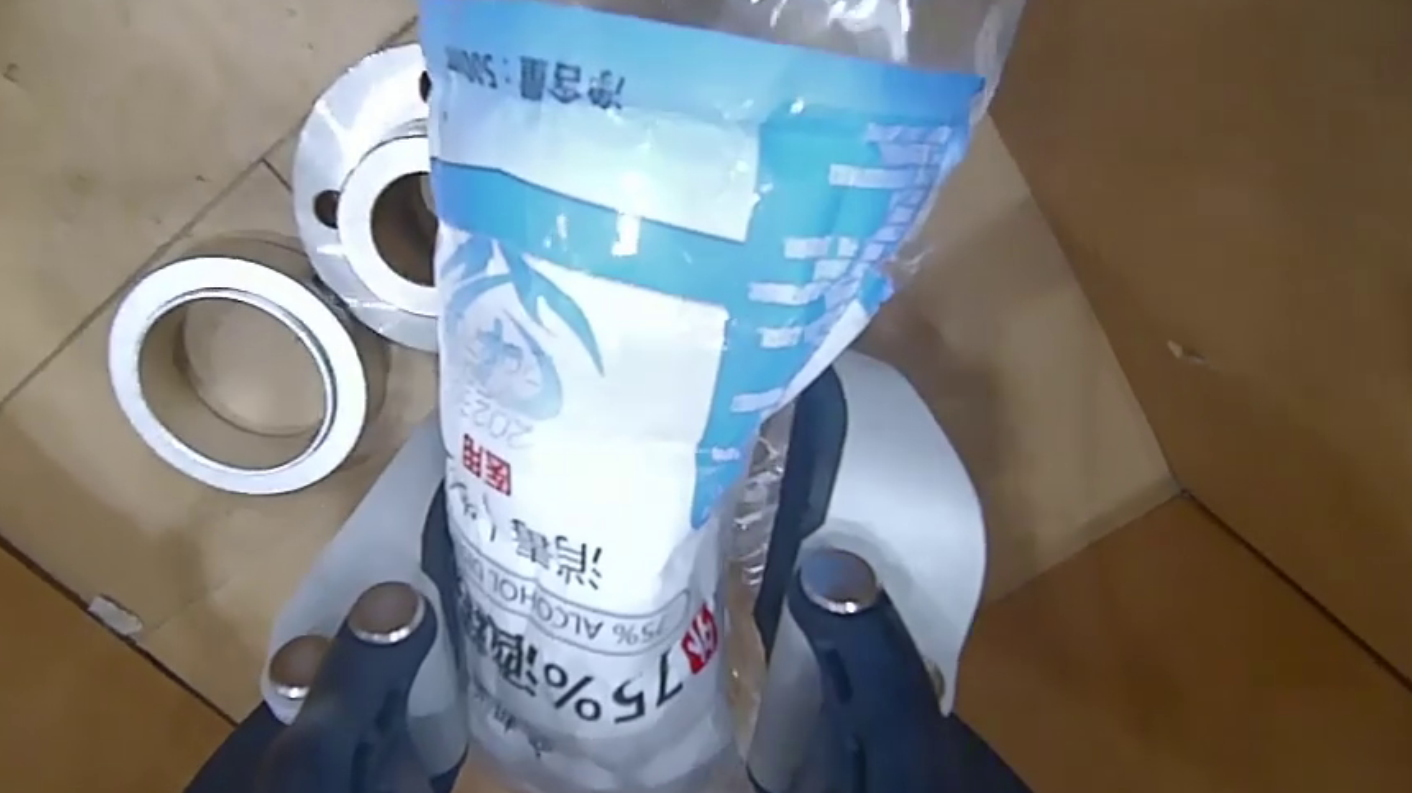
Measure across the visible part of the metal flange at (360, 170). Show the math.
Physical size ≈ 4.8 cm
Opposite edges: (355, 64), (368, 325)
Apparent size = √((368 - 355)² + (325 - 64)²) = 261 px
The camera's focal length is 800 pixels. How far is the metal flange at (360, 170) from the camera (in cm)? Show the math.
Depth = focal length × physical size / apparent size = 800 × 4.8 / 261 = 14.7 cm
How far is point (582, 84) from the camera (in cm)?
6.3
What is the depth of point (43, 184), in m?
0.144
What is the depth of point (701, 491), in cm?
8.1
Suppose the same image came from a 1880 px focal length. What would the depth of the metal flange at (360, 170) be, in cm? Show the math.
Depth = focal length × physical size / apparent size = 1880 × 4.8 / 261 = 34.6 cm
